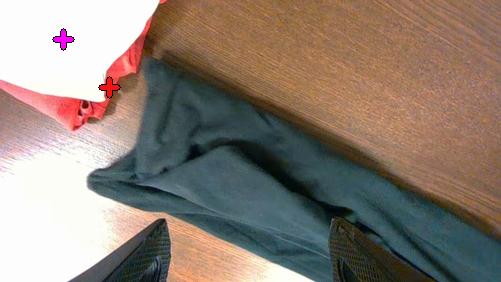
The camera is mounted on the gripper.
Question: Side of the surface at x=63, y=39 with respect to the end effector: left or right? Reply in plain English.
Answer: To line up with the surface at x=63, y=39, the gripper must shift left.

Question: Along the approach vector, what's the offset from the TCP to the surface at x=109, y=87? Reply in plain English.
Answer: The forward offset of the surface at x=109, y=87 from the gripper's fingertips along the gripper's pointing direction is 21.3 cm.

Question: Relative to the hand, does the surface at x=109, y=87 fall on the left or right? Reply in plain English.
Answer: With the gripper as reference, the surface at x=109, y=87 sits to the left.

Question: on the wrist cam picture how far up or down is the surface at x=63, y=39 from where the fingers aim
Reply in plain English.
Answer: In the wrist view, the vertical jog that puts the tool tip in line with the surface at x=63, y=39 is 5.4 cm up.

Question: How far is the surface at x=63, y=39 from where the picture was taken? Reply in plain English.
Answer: In this image, the depth of the surface at x=63, y=39 is roughly 23.5 cm.

